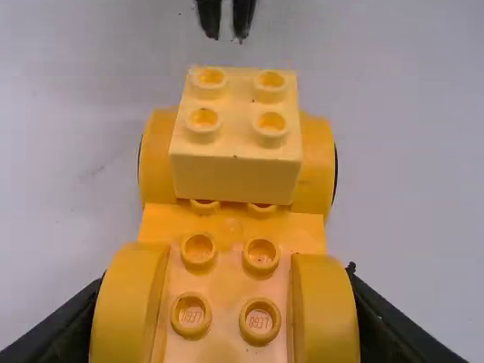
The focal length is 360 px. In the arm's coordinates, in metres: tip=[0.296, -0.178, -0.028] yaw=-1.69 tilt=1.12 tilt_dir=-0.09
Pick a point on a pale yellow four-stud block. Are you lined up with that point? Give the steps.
Pale yellow four-stud block: pixel (236, 180)
Going straight down, the gripper lands at: (223, 295)
Error right in the picture ≈ 0.004 m
Error up in the picture ≈ 0.022 m
Picture right, in the arm's axes = (cos(yaw), sin(yaw)) = (cos(-1.69), sin(-1.69)) = (-0.119, -0.993)
Picture up, in the arm's axes = (-sin(yaw), cos(yaw)) = (0.993, -0.119)
Move = error right · picture right + error up · picture up = 0.004 · (-0.119, -0.993) + 0.022 · (0.993, -0.119) = (0.021, -0.007) m
New position = tip + move = (0.296, -0.178) + (0.021, -0.007) = (0.317, -0.185) m
Distance to move = √(0.021² + (-0.007)²) = 0.022 m
Lined up (within 0.02 m)? 0.022 ≥ 0.02, so no
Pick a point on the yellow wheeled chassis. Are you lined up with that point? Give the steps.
Yellow wheeled chassis: pixel (133, 317)
Going straight down, the gripper lands at: (223, 295)
Error right in the picture ≈ -0.018 m
Error up in the picture ≈ -0.011 m
Picture right, in the arm's axes = (cos(yaw), sin(yaw)) = (cos(-1.69), sin(-1.69)) = (-0.119, -0.993)
Picture up, in the arm's axes = (-sin(yaw), cos(yaw)) = (0.993, -0.119)
Move = error right · picture right + error up · picture up = -0.018 · (-0.119, -0.993) + (-0.011) · (0.993, -0.119) = (-0.009, 0.019) m
New position = tip + move = (0.296, -0.178) + (-0.009, 0.019) = (0.287, -0.159) m
Distance to move = √((-0.009)² + 0.019²) = 0.021 m
Lined up (within 0.02 m)? 0.021 ≥ 0.02, so no
